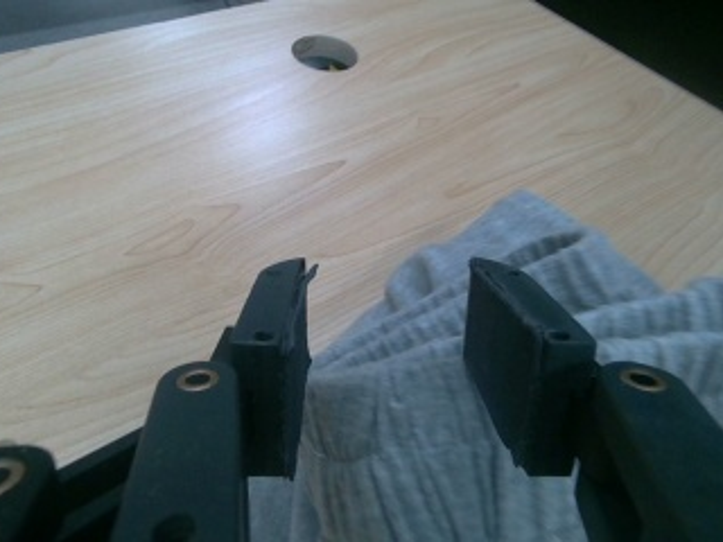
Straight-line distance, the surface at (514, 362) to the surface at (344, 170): 22 centimetres.
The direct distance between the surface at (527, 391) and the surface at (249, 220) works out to 20 centimetres.
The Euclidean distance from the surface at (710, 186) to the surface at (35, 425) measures 41 centimetres.
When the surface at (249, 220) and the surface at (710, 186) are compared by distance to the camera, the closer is the surface at (249, 220).
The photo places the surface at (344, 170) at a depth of 29 centimetres.
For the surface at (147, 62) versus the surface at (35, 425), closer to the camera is the surface at (35, 425).
